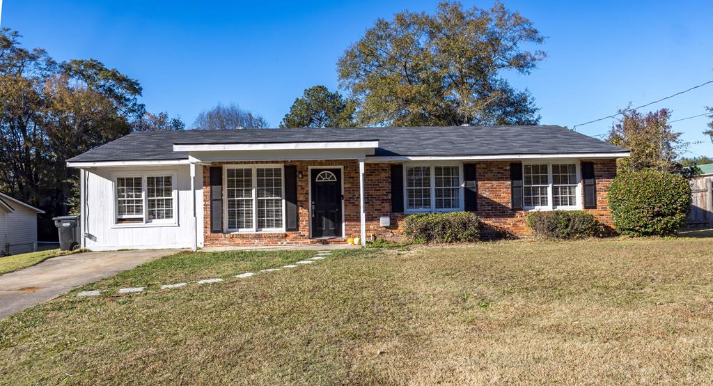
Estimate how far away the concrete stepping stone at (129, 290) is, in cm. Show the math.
Edges: (118, 291), (143, 289)
Physical size ~ 38.5 cm
Apparent size = sqrt((143 - 118)**2 + (291 - 289)**2) = 25 px
Focal length ~ 480 px
Distance from the camera = focal length * physical size / apparent size = 480 * 38.5 / 25 = 739.2 cm
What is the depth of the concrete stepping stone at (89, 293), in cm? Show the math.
Edges: (77, 294), (101, 292)
Physical size ~ 36.3 cm
Apparent size = sqrt((101 - 77)**2 + (294 - 292)**2) = 24 px
Distance from the camera = focal length * physical size / apparent size = 480 * 36.3 / 24 = 726.0 cm
